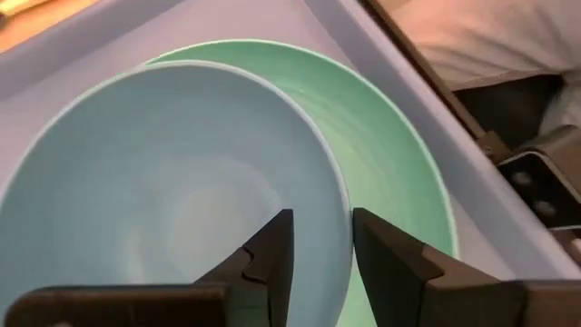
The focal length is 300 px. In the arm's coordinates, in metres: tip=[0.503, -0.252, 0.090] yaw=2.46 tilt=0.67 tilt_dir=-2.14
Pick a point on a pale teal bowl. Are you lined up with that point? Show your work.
Pale teal bowl: at (172, 182)
Where the gripper would land if lowered straight down: (320, 222)
Gap right in the image ~ -0.072 m
Gap up in the image ~ 0.022 m
Image right, in the arm's axes = (cos(yaw), sin(yaw)) = (cos(2.46), sin(2.46)) = (-0.777, 0.630)
Image up, in the arm's axes = (-sin(yaw), cos(yaw)) = (-0.630, -0.777)
Move = gap right * image right + gap up * image up = -0.072 * (-0.777, 0.630) + 0.022 * (-0.630, -0.777) = (0.042, -0.062) m
New position = tip + move = (0.503, -0.252) + (0.042, -0.062) = (0.545, -0.314) m
Distance to move = sqrt(0.042**2 + (-0.062)**2) = 0.075 m
Lined up (within 0.02 m)? 0.075 >= 0.02, so no
